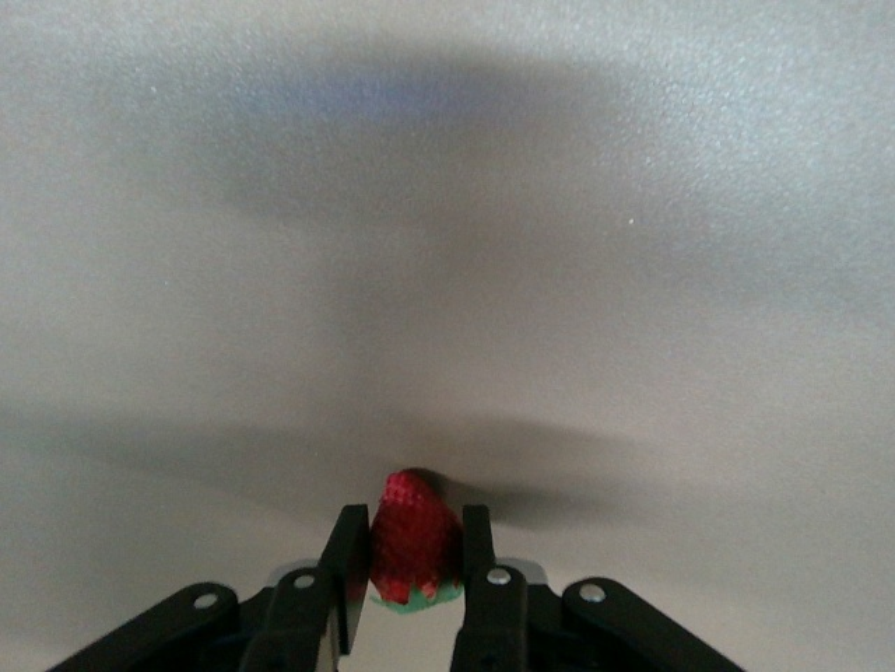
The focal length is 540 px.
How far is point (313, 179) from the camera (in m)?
0.133
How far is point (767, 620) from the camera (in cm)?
16.0
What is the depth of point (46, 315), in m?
0.162
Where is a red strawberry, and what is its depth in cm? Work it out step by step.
Pixel: (417, 532)
Opposite edges: (416, 475), (416, 587)
Apparent size = 587 − 475 = 112 px
True size ≈ 3.0 cm
Depth = focal length × true size / apparent size = 540 × 3.0 / 112 = 14.5 cm
